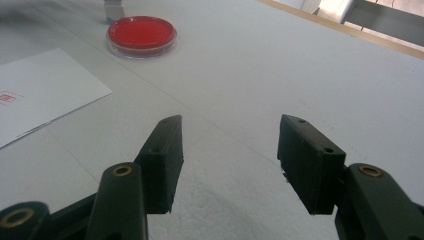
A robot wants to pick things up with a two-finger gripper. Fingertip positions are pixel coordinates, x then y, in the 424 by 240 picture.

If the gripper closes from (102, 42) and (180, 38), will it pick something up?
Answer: Yes

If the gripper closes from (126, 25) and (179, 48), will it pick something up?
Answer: Yes

